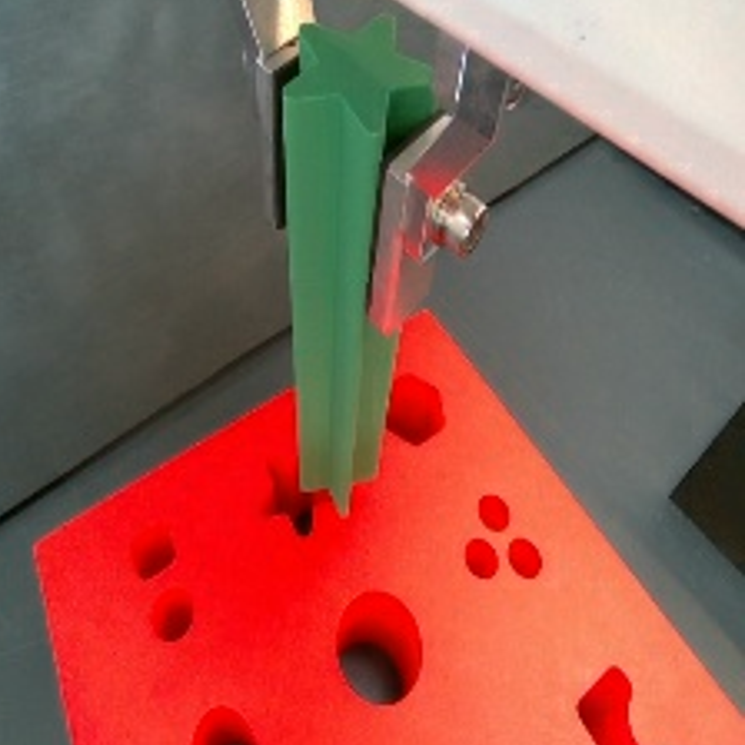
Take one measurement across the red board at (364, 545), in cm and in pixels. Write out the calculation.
Actual size ~ 26.0 cm
Endpoints: (41, 545), (606, 545)
Size in the image = 606 - 41 = 565 px
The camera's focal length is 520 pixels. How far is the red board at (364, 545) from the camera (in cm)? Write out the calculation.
Distance from the camera = focal length * actual size / size in the image = 520 * 26.0 / 565 = 23.9 cm
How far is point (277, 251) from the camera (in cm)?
35.9
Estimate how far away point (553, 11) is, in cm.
7.4
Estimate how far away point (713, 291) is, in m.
0.400
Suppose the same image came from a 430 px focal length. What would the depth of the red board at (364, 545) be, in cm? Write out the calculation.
Distance from the camera = focal length * actual size / size in the image = 430 * 26.0 / 565 = 19.8 cm
